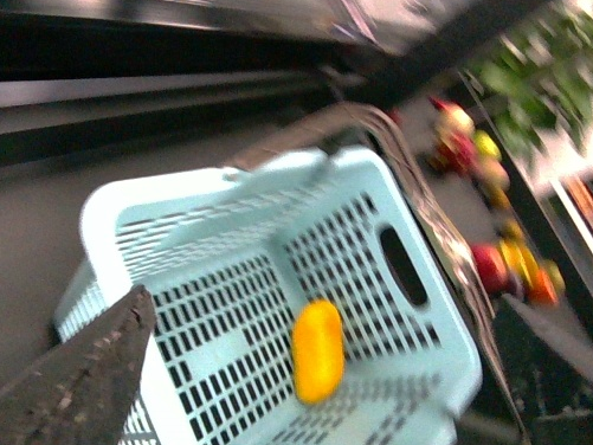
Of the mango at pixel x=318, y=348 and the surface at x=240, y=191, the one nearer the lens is the surface at x=240, y=191.
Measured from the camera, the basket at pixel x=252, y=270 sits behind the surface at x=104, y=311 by 51 centimeters.
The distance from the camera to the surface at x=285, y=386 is 56 centimeters.
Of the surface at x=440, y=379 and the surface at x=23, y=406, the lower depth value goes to the surface at x=23, y=406.
